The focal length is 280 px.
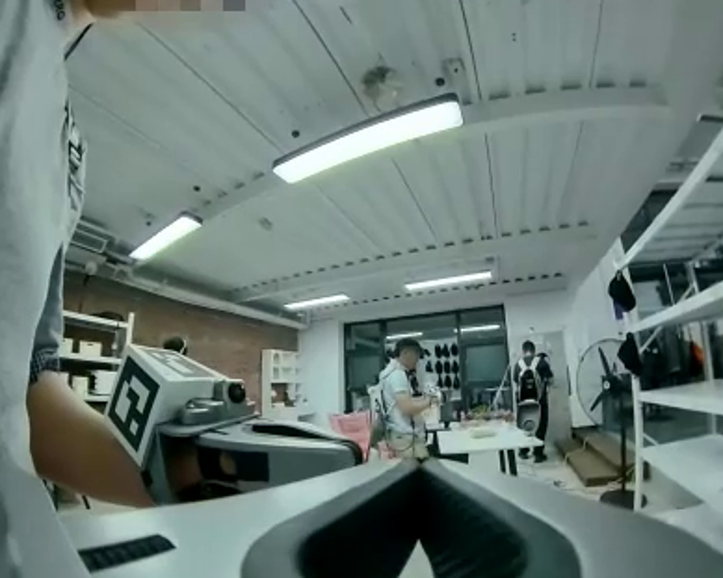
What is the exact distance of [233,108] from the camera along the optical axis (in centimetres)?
170.1

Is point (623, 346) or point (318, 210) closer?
point (623, 346)

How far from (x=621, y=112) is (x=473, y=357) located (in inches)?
172.70

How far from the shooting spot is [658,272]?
3.52 meters

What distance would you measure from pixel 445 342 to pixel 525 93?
4339 mm

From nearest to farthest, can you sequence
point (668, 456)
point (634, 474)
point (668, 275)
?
1. point (668, 456)
2. point (634, 474)
3. point (668, 275)

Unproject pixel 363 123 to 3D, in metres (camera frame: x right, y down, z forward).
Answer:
(-0.016, -0.899, 1.453)

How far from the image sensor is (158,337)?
12.173ft

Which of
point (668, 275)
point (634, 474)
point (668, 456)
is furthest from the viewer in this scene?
point (668, 275)

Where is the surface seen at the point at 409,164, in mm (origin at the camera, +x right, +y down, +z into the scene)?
(365, -1023, 2205)

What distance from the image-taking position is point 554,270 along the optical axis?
4.00 m

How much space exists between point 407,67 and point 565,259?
3626 millimetres

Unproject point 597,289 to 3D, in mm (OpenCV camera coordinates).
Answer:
(4047, -106, 3821)

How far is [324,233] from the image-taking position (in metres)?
3.26

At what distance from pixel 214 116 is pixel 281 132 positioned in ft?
1.55

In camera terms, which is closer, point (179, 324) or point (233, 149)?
point (233, 149)

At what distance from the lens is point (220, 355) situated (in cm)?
454.0

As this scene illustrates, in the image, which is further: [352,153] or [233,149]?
[233,149]

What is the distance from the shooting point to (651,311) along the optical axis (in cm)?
341.1

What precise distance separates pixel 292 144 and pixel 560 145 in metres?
2.03

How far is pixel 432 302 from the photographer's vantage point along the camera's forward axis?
5098 mm

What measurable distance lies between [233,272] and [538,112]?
4103mm

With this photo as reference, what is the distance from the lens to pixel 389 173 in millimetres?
2322
